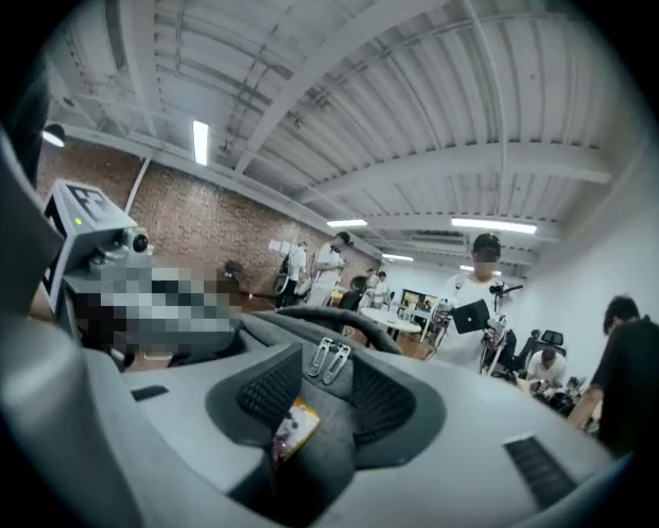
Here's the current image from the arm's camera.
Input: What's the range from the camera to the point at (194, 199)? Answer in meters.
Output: The camera is 2.809 m from the point at (194, 199).
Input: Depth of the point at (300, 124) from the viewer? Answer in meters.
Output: Close to 1.763 m.
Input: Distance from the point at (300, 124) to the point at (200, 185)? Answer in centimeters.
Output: Approximately 272.3 cm.
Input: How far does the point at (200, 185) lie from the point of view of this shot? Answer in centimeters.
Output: Somewhere near 280.6 cm.
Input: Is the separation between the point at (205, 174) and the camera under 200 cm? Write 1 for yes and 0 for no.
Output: 0
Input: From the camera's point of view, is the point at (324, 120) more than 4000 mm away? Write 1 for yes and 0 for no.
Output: 0
